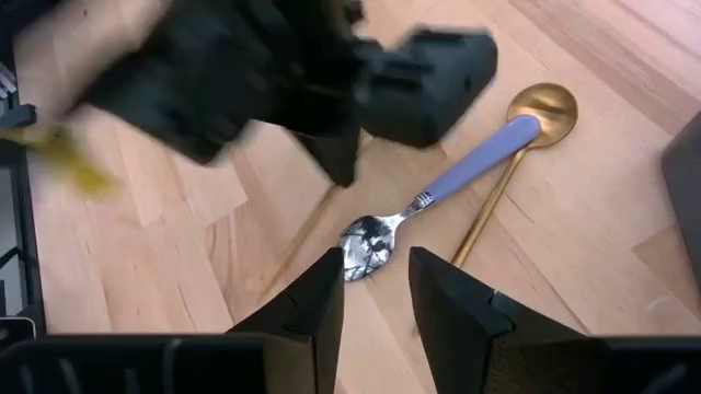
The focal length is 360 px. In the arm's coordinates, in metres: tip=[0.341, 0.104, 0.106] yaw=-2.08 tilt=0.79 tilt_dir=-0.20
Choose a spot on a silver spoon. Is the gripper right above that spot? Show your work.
Silver spoon: pixel (367, 243)
Where the gripper would land: (421, 300)
Gap right in the picture ≈ -0.032 m
Gap up in the picture ≈ 0.036 m
Picture right, in the arm's axes = (cos(yaw), sin(yaw)) = (cos(-2.08), sin(-2.08)) = (-0.487, -0.873)
Picture up, in the arm's axes = (-sin(yaw), cos(yaw)) = (0.873, -0.487)
Move = gap right * picture right + gap up * picture up = -0.032 * (-0.487, -0.873) + 0.036 * (0.873, -0.487) = (0.047, 0.010) m
Target = tip + move = (0.341, 0.104) + (0.047, 0.010) = (0.388, 0.114) m
Length of the move = sqrt(0.047^2 + 0.010^2) = 0.048 m
Lined up (within 0.02 m)? 0.048 >= 0.02, so no
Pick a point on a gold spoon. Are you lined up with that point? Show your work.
Gold spoon: pixel (543, 109)
Where the gripper would land: (421, 300)
Gap right in the picture ≈ 0.087 m
Gap up in the picture ≈ 0.114 m
Picture right, in the arm's axes = (cos(yaw), sin(yaw)) = (cos(-2.08), sin(-2.08)) = (-0.487, -0.873)
Picture up, in the arm's axes = (-sin(yaw), cos(yaw)) = (0.873, -0.487)
Move = gap right * picture right + gap up * picture up = 0.087 * (-0.487, -0.873) + 0.114 * (0.873, -0.487) = (0.057, -0.131) m
Target = tip + move = (0.341, 0.104) + (0.057, -0.131) = (0.398, -0.027) m
Length of the move = sqrt(0.057^2 + (-0.131)^2) = 0.143 m
Lined up (within 0.02 m)? 0.143 >= 0.02, so no
